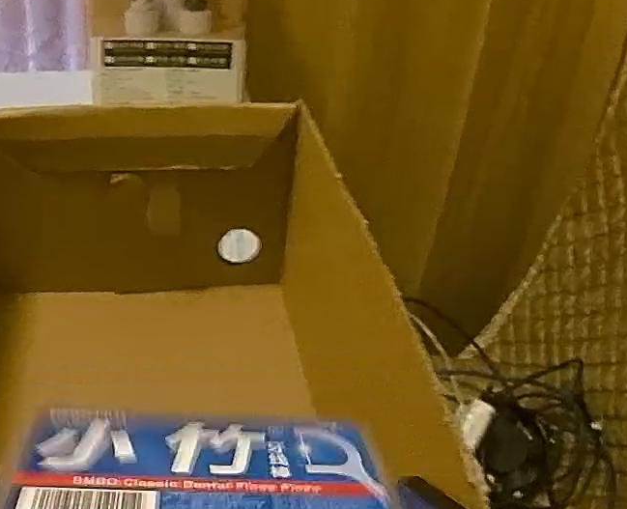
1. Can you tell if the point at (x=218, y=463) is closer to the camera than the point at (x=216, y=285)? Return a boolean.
true
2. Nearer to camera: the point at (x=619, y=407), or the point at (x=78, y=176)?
the point at (x=78, y=176)
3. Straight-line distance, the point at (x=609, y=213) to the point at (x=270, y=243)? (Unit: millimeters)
467 mm
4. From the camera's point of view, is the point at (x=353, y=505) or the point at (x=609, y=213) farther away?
the point at (x=609, y=213)
